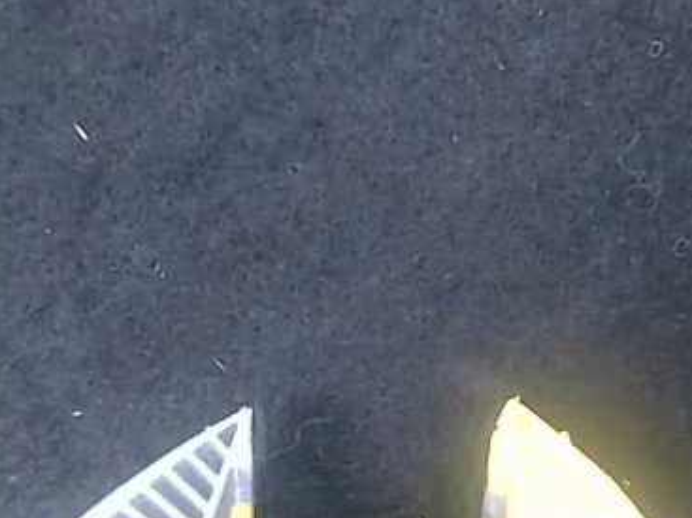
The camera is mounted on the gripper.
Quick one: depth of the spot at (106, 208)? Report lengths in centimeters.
Maybe 13.2 cm.
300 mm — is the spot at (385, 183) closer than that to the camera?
yes
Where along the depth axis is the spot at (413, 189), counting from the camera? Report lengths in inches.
Approximately 5.4 in.
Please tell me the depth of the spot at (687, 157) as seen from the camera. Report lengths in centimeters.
Roughly 14.1 cm from the viewpoint.
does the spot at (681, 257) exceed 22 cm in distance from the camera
no
